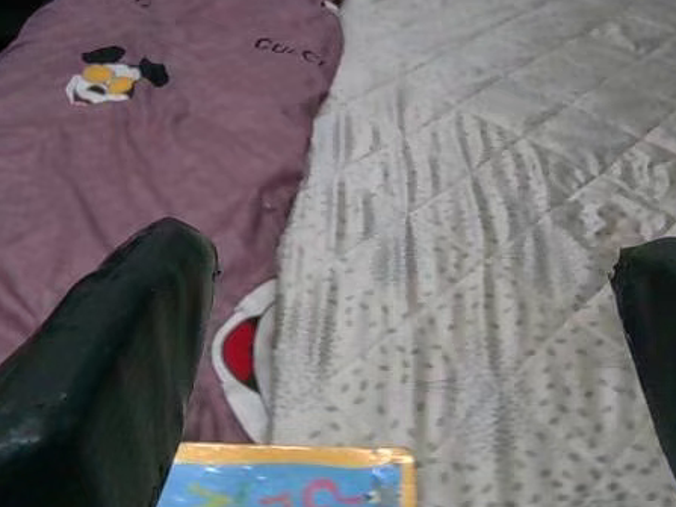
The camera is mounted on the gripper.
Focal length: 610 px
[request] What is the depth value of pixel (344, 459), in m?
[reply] 0.430 meters
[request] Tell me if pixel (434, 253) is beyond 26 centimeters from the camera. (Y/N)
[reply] Y
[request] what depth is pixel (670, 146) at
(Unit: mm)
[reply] 686 millimeters
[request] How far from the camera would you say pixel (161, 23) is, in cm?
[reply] 86.8 centimeters
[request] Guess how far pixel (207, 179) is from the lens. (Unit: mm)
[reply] 621 millimeters
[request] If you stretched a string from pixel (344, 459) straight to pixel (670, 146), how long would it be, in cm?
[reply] 53.2 centimeters
